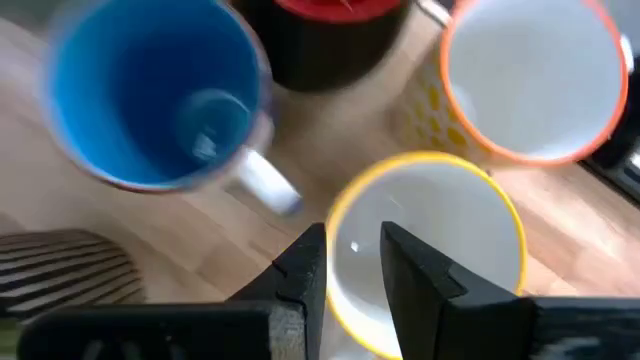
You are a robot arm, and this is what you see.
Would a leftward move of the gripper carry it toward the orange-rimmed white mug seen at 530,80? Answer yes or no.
no
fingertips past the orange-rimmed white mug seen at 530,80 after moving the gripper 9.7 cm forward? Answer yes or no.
yes
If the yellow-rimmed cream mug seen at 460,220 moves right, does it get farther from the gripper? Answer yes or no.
yes
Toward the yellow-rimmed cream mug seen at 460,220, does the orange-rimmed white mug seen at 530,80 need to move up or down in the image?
down
